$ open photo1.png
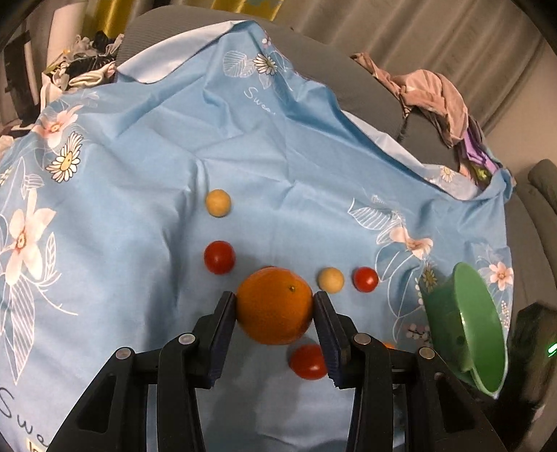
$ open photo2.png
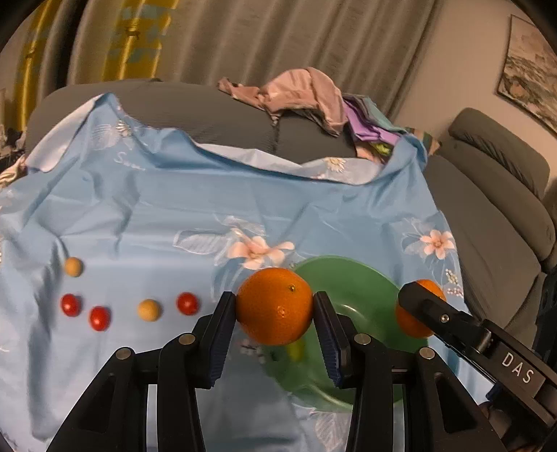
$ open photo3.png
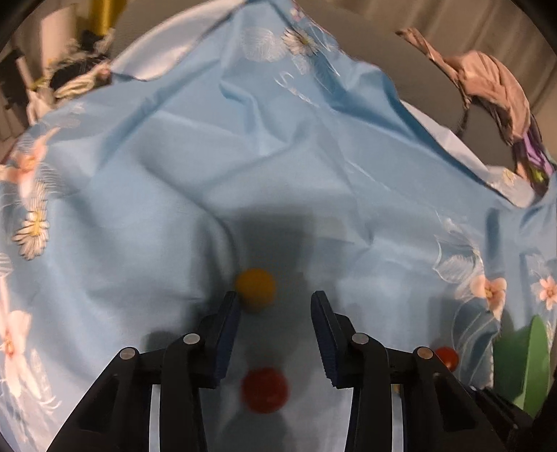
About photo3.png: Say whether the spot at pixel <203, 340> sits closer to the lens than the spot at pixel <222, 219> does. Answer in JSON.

{"result": true}

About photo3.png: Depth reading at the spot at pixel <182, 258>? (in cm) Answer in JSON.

{"result_cm": 11.1}

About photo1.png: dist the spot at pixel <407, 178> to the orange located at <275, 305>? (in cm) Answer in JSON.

{"result_cm": 57.5}

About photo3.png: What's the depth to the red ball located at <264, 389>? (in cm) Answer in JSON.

{"result_cm": 9.4}

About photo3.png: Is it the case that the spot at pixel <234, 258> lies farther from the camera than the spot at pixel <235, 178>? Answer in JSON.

{"result": false}

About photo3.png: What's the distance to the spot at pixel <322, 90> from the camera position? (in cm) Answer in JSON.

{"result_cm": 31.6}

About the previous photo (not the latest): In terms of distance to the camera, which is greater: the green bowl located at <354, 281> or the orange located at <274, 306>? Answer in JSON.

{"result": "green bowl"}

